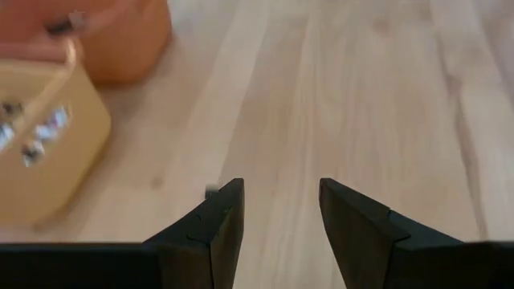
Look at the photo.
**Question:** Suppose a toy car drives from the yellow bin at (54, 115) straight to the photo's left side. Does it have to cross the middle of the photo?
**Answer:** no

**Question:** Hit the orange bin at (125, 32) sideways toward the farthest side edge of the frame. Which way is that, right or left?
**Answer:** right

